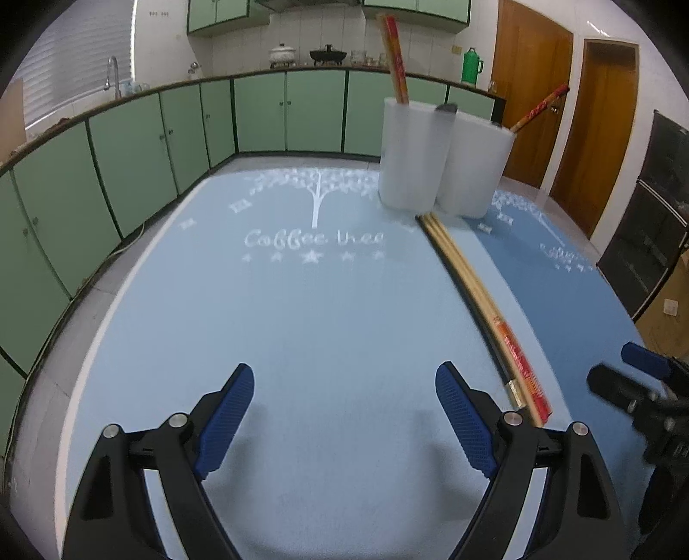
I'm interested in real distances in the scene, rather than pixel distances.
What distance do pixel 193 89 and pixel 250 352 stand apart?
75.03 inches

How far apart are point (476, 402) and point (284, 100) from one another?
7.262 feet

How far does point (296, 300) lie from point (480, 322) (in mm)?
135

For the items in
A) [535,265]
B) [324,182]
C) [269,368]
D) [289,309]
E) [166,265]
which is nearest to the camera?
[269,368]

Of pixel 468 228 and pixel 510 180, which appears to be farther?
pixel 510 180

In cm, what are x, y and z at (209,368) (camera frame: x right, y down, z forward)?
(-8.2, 4.6, 14.2)

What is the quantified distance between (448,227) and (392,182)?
0.079 metres

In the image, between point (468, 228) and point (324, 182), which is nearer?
point (468, 228)

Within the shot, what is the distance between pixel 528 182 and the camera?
7.131 ft

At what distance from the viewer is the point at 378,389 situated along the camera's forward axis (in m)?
0.142

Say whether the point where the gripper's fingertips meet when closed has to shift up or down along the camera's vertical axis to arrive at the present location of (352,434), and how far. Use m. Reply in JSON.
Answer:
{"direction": "down", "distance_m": 0.038}

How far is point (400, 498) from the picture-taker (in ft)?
0.322

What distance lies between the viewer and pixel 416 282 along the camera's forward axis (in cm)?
20.5

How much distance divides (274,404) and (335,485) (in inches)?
2.16

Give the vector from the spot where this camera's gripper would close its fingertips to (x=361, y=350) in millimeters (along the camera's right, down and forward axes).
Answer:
(11, 0, 29)

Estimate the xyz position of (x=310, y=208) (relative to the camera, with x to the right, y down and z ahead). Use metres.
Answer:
(-0.038, -0.092, 0.278)

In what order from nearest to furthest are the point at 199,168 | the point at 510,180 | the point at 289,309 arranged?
the point at 289,309 < the point at 199,168 < the point at 510,180

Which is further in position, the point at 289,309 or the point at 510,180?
the point at 510,180

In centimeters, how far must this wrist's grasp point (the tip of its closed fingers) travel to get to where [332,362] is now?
2.4

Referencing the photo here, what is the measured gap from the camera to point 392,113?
0.709ft

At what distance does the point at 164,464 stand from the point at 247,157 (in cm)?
241.2

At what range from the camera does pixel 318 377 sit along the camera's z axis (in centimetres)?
14.5

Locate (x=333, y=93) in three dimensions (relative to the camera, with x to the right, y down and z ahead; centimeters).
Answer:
(-8.1, -146.5, 154.0)

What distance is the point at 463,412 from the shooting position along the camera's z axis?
8.4 cm

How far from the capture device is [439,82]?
1.345 meters

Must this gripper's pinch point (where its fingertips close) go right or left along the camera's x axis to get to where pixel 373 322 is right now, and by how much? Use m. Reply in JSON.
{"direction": "right", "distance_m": 0.020}

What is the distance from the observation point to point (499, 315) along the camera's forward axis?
0.178 metres
